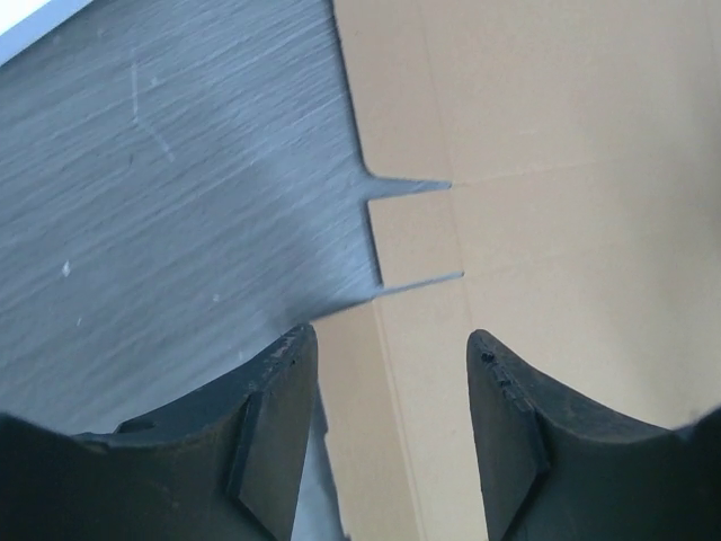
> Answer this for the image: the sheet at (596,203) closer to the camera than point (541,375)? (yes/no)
No.
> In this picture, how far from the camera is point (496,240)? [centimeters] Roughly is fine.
32 cm.
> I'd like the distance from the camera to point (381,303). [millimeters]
304 mm.
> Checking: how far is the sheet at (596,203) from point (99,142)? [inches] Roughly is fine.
13 in.
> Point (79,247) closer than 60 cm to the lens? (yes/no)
Yes.
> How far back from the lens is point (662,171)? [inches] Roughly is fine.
14 in.
